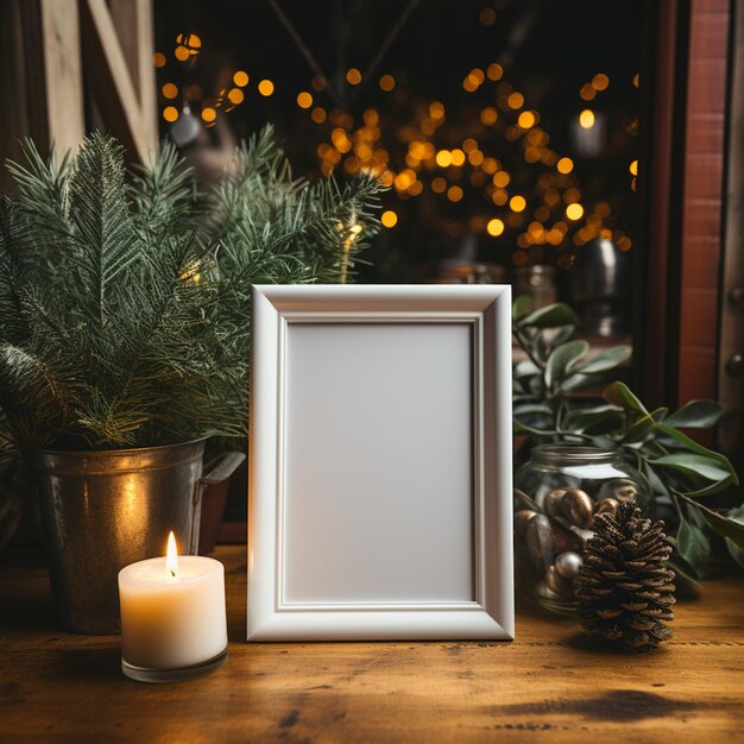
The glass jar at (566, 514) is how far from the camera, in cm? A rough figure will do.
67 centimeters.
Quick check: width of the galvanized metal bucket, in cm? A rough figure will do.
13 centimeters.
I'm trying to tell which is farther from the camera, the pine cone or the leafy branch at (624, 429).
The leafy branch.
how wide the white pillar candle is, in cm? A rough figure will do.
6 centimeters.
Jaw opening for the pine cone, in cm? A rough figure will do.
6 centimeters.
